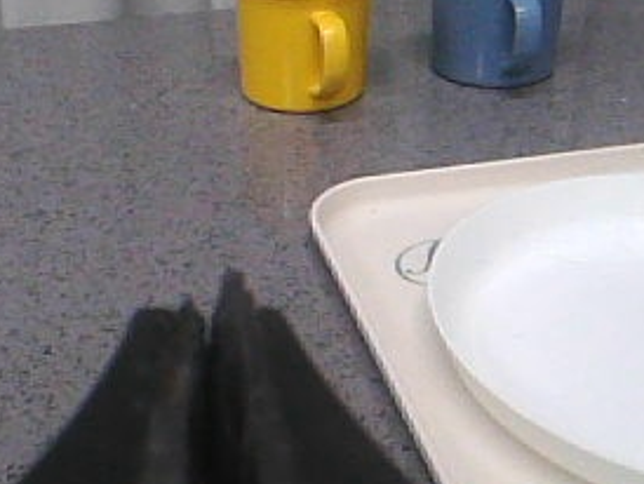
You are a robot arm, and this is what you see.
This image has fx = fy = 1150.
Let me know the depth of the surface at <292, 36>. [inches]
Close to 22.3 inches.
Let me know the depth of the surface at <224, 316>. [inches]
Close to 4.5 inches.
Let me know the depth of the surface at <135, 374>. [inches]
Close to 3.9 inches.
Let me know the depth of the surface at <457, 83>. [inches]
Close to 24.5 inches.
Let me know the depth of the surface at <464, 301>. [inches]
Close to 16.8 inches.
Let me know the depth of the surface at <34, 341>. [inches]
Close to 16.3 inches.
